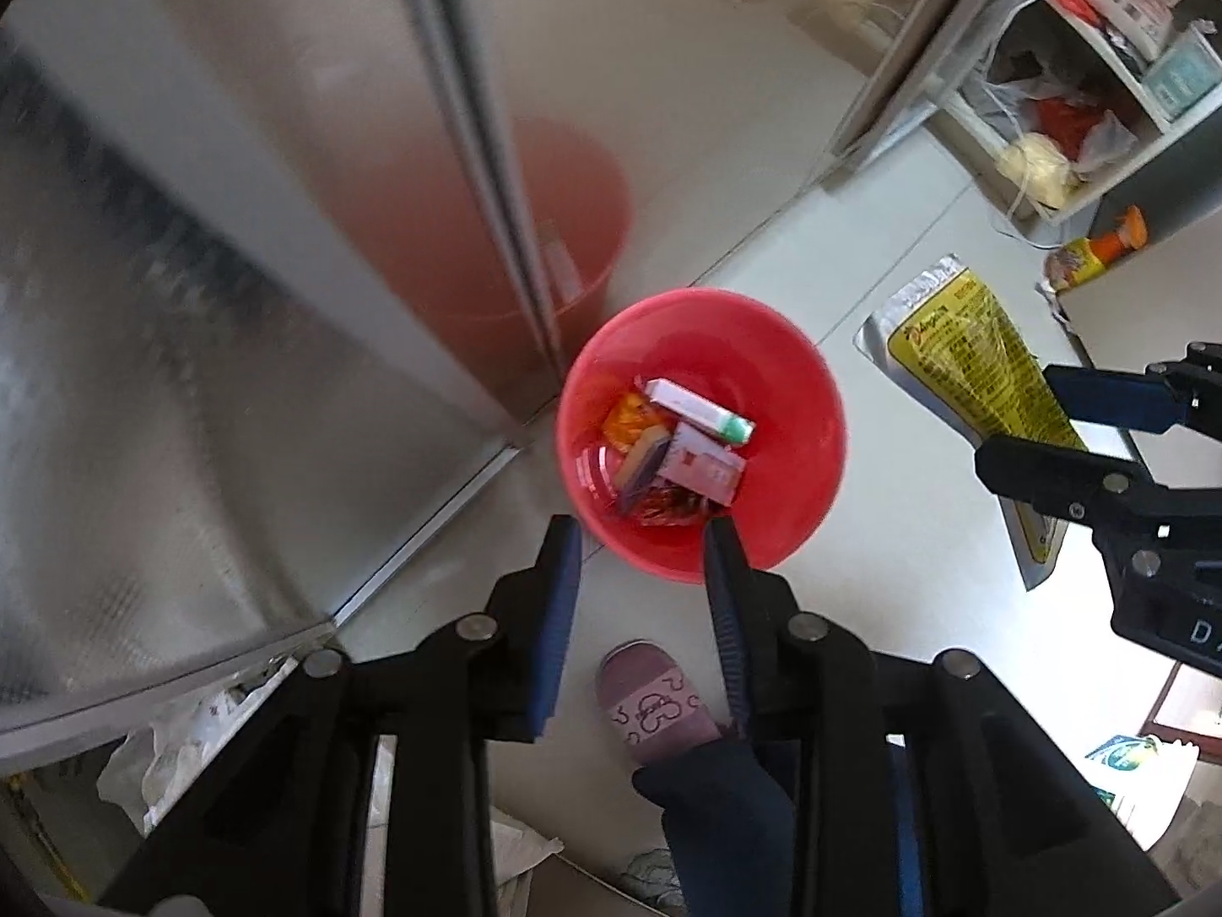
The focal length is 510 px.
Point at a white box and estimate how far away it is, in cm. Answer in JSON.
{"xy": [698, 409], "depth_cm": 48.4}
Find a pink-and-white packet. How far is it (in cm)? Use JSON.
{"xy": [702, 472], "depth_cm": 50.0}
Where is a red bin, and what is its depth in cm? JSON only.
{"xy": [791, 366], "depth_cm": 40.0}
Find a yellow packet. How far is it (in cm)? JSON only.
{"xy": [976, 366], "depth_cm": 11.9}
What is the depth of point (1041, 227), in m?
0.70
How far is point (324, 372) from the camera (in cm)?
16.4
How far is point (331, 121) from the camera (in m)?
0.09
